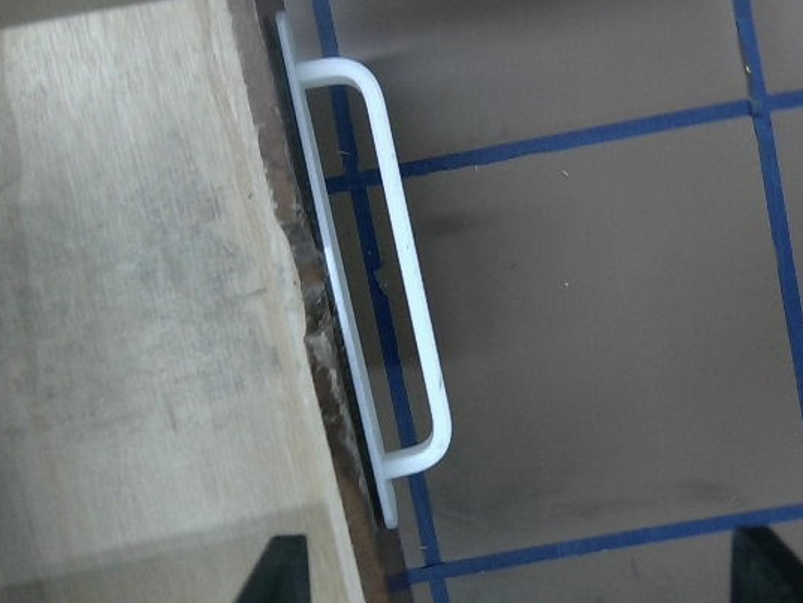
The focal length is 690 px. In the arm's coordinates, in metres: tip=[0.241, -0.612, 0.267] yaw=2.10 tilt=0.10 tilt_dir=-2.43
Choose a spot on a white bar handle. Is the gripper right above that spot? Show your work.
White bar handle: pixel (326, 72)
Where the gripper would land: (495, 384)
Error right in the picture: about -0.065 m
Error up in the picture: about 0.142 m
Picture right, in the arm's axes = (cos(yaw), sin(yaw)) = (cos(2.10), sin(2.10)) = (-0.505, 0.863)
Picture up, in the arm's axes = (-sin(yaw), cos(yaw)) = (-0.863, -0.505)
Move = error right * picture right + error up * picture up = -0.065 * (-0.505, 0.863) + 0.142 * (-0.863, -0.505) = (-0.090, -0.128) m
Target = tip + move = (0.241, -0.612) + (-0.090, -0.128) = (0.151, -0.740) m
Distance to move = sqrt((-0.090)^2 + (-0.128)^2) = 0.156 m
Lined up (within 0.02 m)? 0.156 >= 0.02, so no
